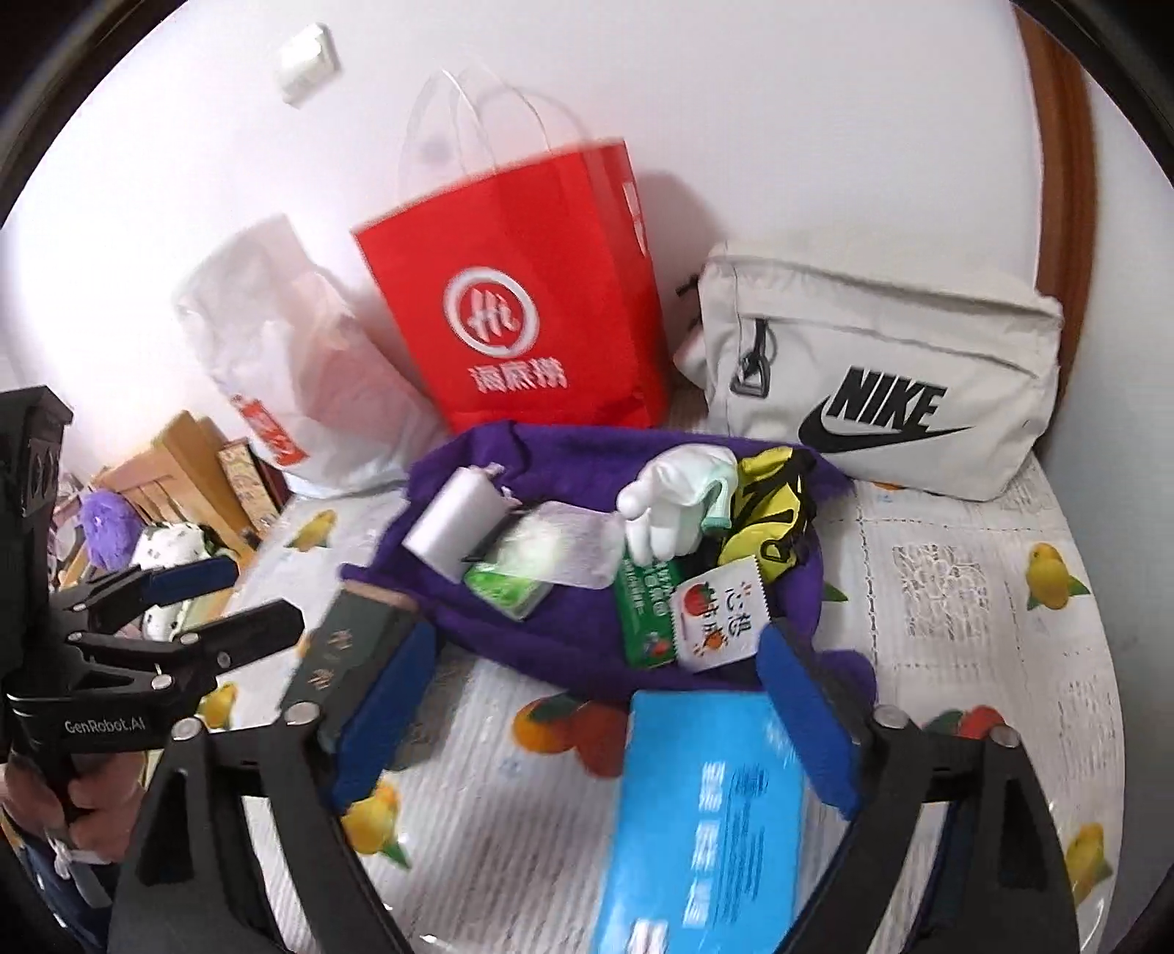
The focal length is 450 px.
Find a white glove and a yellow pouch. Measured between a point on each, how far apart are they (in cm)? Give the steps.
White glove: at (679, 498), depth ≈ 30.2 cm
Yellow pouch: at (772, 511), depth ≈ 28.4 cm
Gap in the image plane ≈ 6.1 cm
Depth gap = 30.2 - 28.4 = 1.8 cm
Total distance = sqrt(gap in the image plane^2 + depth gap^2) = sqrt(6.1^2 + 1.8^2) = 6.4 cm
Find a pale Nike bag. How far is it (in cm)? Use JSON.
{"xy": [902, 359], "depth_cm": 26.4}
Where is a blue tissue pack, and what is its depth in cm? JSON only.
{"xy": [703, 872], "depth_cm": 13.9}
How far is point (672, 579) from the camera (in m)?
0.308
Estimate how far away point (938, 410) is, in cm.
26.2
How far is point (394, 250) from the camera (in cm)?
32.3
